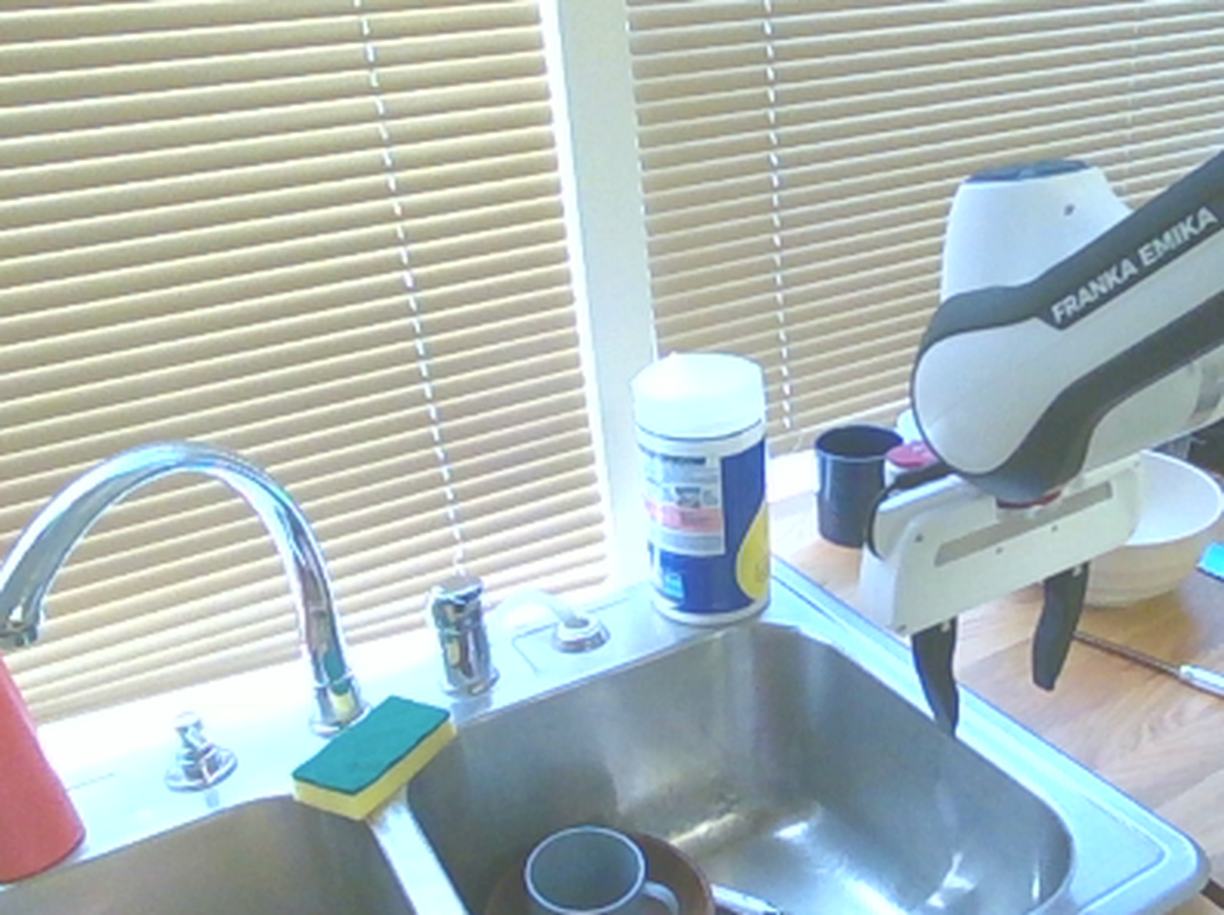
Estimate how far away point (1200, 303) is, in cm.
45.5
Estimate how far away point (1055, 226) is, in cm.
61.5
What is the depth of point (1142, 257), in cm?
46.8
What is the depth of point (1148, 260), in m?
0.466
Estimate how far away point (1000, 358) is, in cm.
52.7
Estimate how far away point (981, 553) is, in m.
0.710
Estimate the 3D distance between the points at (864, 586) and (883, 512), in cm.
5.3
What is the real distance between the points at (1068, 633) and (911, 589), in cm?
15.9
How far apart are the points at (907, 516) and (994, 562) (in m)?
0.075
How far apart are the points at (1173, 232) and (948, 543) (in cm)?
27.8
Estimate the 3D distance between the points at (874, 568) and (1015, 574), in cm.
9.7
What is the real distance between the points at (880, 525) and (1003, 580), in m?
0.100
